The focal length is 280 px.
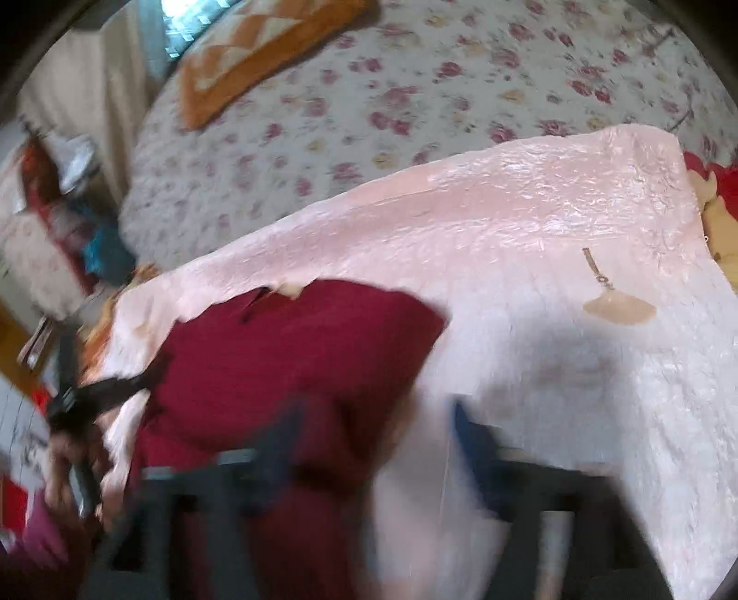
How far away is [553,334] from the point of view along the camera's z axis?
0.565 ft

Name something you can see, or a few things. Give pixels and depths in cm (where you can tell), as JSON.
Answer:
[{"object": "pink cover", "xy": [554, 369], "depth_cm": 15.6}, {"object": "red garment", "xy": [295, 351]}, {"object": "beige fan motif", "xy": [618, 309]}]

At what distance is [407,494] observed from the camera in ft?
0.463

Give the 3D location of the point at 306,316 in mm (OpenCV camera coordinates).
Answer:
(-64, -9, 278)

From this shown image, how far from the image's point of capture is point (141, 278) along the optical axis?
561mm

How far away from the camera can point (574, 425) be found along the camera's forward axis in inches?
4.96

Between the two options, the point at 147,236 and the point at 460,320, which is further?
the point at 147,236

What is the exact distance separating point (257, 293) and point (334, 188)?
17.7cm

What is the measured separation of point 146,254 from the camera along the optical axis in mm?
601

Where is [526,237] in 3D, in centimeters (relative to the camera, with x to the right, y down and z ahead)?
(15.1, -8.5, 23.9)

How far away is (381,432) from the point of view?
0.173 meters

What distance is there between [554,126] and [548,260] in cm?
15.8

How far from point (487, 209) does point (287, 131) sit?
28.9cm

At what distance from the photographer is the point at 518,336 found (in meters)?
0.185

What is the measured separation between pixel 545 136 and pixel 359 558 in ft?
1.216

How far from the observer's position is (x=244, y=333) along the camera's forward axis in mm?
302

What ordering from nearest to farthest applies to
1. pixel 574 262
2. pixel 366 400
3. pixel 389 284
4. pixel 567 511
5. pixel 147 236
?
pixel 567 511 → pixel 366 400 → pixel 574 262 → pixel 389 284 → pixel 147 236

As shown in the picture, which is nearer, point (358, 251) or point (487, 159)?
point (487, 159)
